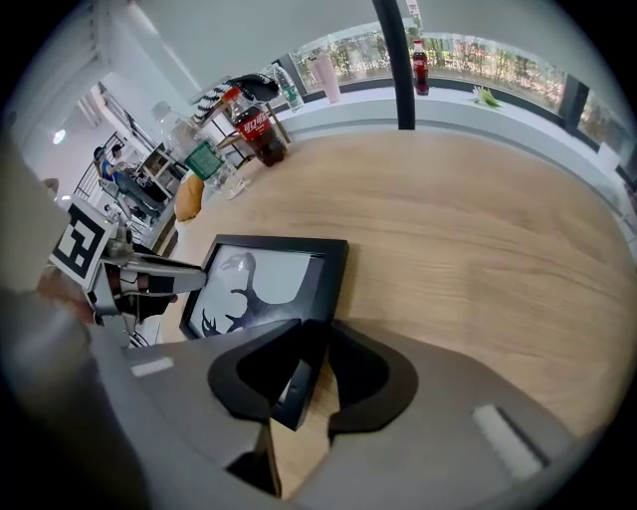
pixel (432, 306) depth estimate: 3 in
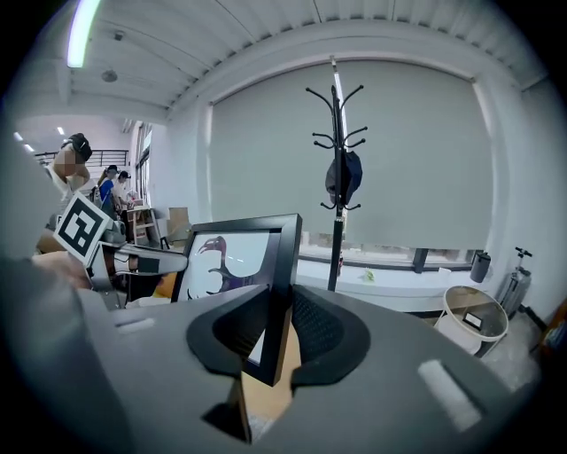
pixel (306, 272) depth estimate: 47 in
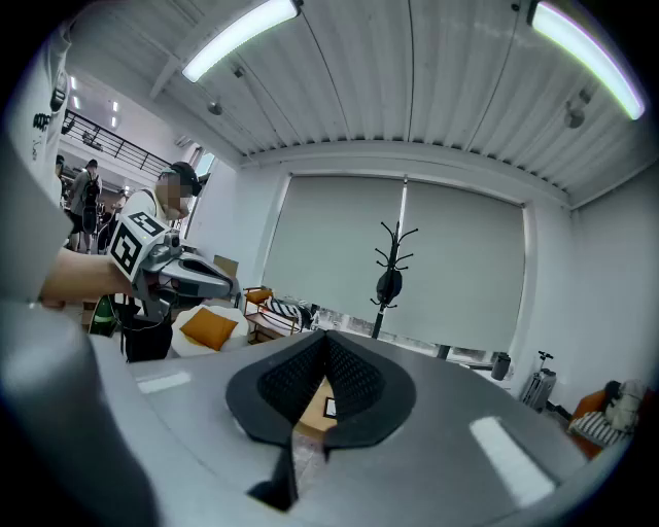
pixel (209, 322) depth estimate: 51 in
